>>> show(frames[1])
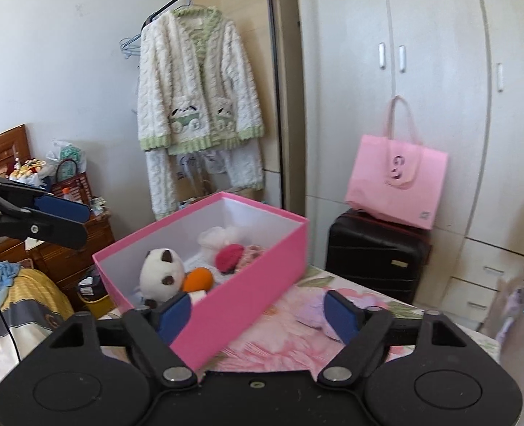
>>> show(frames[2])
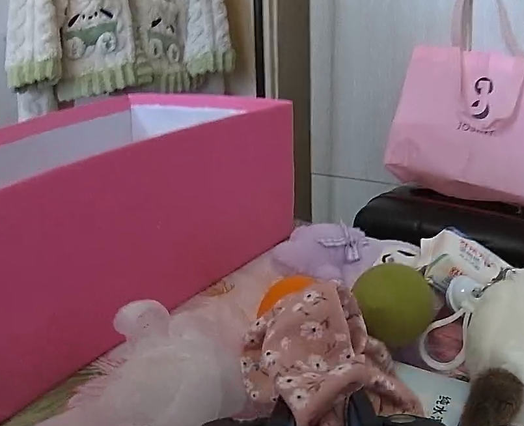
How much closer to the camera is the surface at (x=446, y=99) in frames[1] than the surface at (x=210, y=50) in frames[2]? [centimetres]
45.5

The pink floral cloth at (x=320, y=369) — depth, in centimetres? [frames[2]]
12.3

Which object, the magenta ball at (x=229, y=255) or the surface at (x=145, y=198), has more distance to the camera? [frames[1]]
surface at (x=145, y=198)

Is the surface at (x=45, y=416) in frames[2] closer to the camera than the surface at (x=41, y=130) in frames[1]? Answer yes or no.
Yes.

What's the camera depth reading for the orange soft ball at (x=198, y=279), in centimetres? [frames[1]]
39.6

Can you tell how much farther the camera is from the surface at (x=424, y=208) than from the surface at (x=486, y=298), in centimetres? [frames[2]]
62.8

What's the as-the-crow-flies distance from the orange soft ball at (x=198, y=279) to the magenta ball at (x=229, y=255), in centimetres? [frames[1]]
8.2

